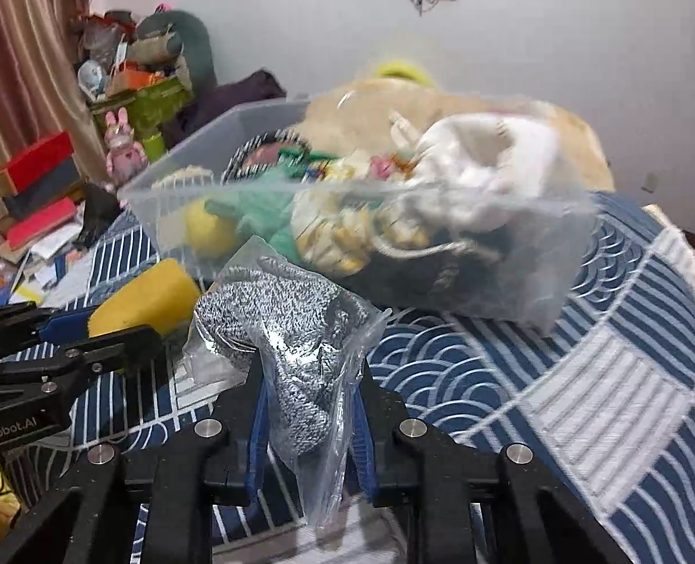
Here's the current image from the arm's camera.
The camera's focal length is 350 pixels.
<question>Can you tell how far the surface at 495,364 is from the camera (cm)?</question>
<answer>15.3 centimetres.</answer>
<question>depth from camera for the surface at 577,151
Answer in cm.</question>
<answer>57.1 centimetres.</answer>
<question>Is the surface at 493,118 more in the foreground than the surface at 81,125?</question>
<answer>Yes.</answer>
<question>camera-to-surface at 448,355 minus camera-to-surface at 457,447 (cm)?</question>
<answer>8.6 centimetres.</answer>
<question>Straight-line distance, the surface at 495,364 to the surface at 493,118 (cm)?</question>
<answer>11.7 centimetres.</answer>
<question>What's the spatial distance between the surface at 448,355 and the surface at 577,151 (cm)?</question>
<answer>66.0 centimetres.</answer>
<question>Give me the range from the camera to the surface at 598,318. Answer in cm.</question>
<answer>15.9 centimetres.</answer>
<question>Tell me the distance between the surface at 457,447 and the surface at 598,318. Answer in cm.</question>
<answer>14.2 centimetres.</answer>
